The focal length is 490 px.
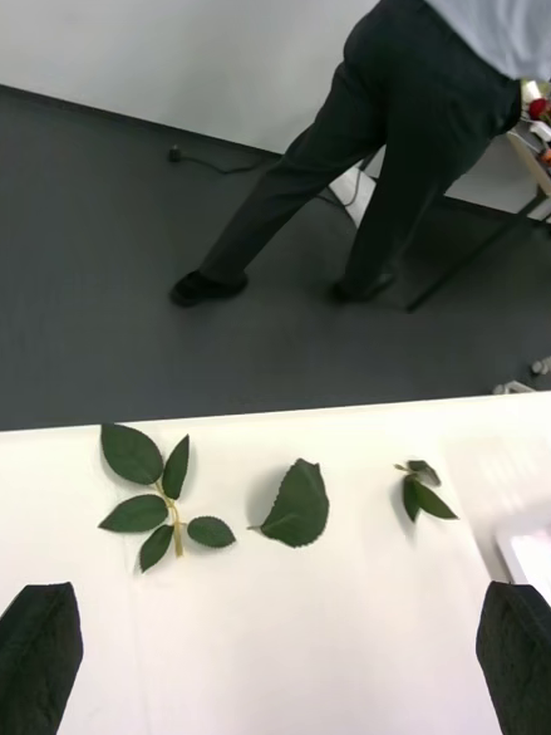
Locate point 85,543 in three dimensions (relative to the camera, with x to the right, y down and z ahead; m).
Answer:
(-0.160, 0.148, 0.419)

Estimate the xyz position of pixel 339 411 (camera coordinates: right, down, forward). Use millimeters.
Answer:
(81, 55, 622)

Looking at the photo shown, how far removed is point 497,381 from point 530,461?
147.7 centimetres

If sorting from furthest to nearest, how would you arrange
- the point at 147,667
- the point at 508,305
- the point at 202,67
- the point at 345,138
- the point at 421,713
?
the point at 508,305 > the point at 202,67 > the point at 345,138 > the point at 421,713 > the point at 147,667

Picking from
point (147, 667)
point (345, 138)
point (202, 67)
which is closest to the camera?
point (147, 667)

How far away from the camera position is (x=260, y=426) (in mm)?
556

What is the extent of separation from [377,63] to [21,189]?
3.617 ft

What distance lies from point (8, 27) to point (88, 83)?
0.891 feet

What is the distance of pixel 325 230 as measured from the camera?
207.8cm

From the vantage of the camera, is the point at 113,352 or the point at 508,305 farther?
the point at 508,305

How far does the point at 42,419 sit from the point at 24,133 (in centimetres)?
100.3

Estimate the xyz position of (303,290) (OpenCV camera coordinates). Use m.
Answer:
(0.103, -0.286, 1.822)

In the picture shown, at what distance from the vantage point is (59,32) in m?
1.52

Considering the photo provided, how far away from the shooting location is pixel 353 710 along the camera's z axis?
1.486 ft

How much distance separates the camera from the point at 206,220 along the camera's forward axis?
5.826 feet

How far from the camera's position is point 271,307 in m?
1.71

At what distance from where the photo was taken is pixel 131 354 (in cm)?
137.7

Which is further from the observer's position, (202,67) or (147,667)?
(202,67)

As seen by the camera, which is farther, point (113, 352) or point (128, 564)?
point (113, 352)

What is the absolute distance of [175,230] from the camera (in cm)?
168.4

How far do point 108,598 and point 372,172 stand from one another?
230.7 centimetres

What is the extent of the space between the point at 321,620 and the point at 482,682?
20.6 cm

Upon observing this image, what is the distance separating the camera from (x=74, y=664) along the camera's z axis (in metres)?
0.11
